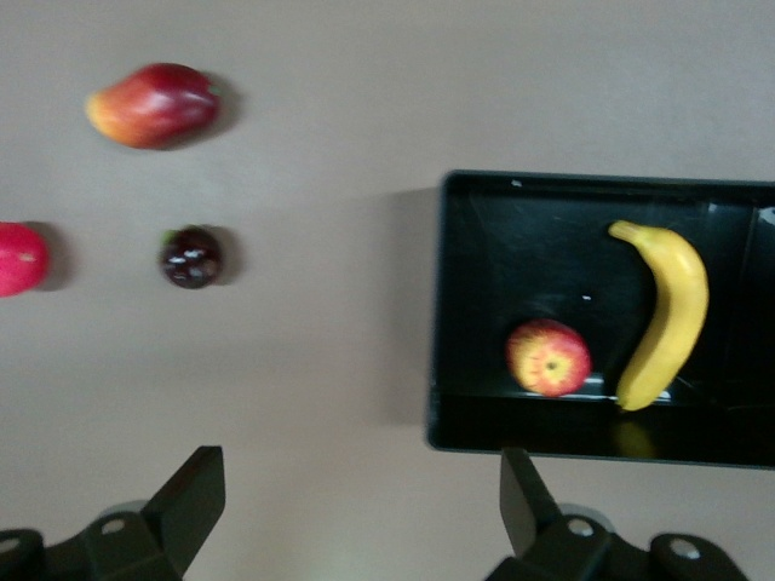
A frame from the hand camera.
<question>A cursor meant for the banana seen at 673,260 was placed on the small dark round fruit seen at 191,257 by mistake. Which direction, as seen in this photo, corrects it: left or right?</question>
<answer>right</answer>
<question>Which way should the gripper drift, left or right, to steer clear of the banana?</question>
<answer>left</answer>
<question>If objects were handed over in order from the top of the image to the bottom, which of the banana or the mango-like fruit seen at 165,102 would be handed over last?</question>
<answer>the banana</answer>
<question>Scanning this photo from top to bottom, which do you reach first, the mango-like fruit seen at 165,102 or the banana?</question>
<answer>the mango-like fruit</answer>
